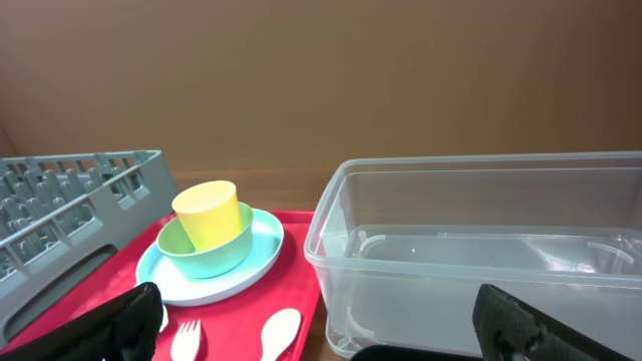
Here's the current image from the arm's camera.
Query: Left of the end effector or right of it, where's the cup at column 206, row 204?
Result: left
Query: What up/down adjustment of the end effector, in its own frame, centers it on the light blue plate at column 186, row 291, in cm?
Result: down 19.8 centimetres
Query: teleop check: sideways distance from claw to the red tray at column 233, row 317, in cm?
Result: left 8.8 centimetres
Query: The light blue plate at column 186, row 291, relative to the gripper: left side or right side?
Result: left
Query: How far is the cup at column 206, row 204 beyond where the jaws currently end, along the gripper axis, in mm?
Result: roughly 259 millimetres
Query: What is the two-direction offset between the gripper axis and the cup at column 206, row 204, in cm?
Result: left 13.2 centimetres, then down 11.2 centimetres
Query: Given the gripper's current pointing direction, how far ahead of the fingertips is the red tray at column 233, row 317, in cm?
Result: roughly 17.0 centimetres
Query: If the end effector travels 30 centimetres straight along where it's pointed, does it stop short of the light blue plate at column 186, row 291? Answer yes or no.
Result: no
